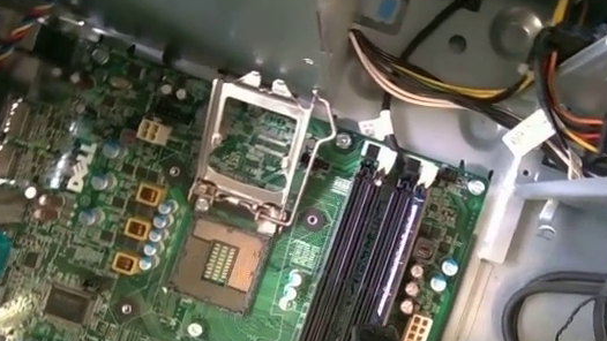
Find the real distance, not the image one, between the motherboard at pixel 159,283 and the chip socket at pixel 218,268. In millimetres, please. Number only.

32

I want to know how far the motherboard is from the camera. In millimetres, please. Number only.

234

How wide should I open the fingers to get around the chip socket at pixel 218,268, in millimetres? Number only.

41

